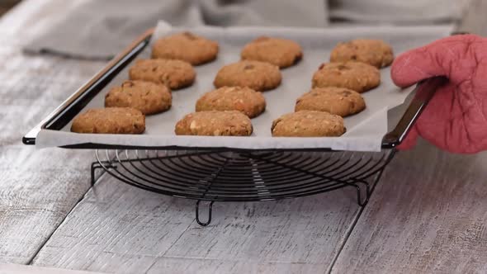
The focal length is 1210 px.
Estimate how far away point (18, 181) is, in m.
1.129
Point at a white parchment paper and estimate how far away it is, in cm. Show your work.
Pixel: (277, 98)
Opposite edges: (40, 134), (449, 32)
Size in pixels = √((449 − 40)² + (134 − 32)²) = 422 px
Physical size ≈ 41.7 cm
Depth = focal length × physical size / size in pixels = 1210 × 41.7 / 422 = 119.6 cm
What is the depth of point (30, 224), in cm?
105.0
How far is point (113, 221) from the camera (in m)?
1.050
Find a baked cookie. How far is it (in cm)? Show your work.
Pixel: (215, 124)
Opposite edges: (176, 125), (251, 124)
Size in pixels = √((251 − 176)² + (125 − 124)²) = 75 px
Physical size ≈ 6.7 cm
Depth = focal length × physical size / size in pixels = 1210 × 6.7 / 75 = 108.1 cm
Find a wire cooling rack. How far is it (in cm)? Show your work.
Pixel: (245, 174)
Opposite edges: (92, 174), (381, 172)
Size in pixels = √((381 − 92)² + (174 − 172)²) = 289 px
Physical size ≈ 26.6 cm
Depth = focal length × physical size / size in pixels = 1210 × 26.6 / 289 = 111.4 cm
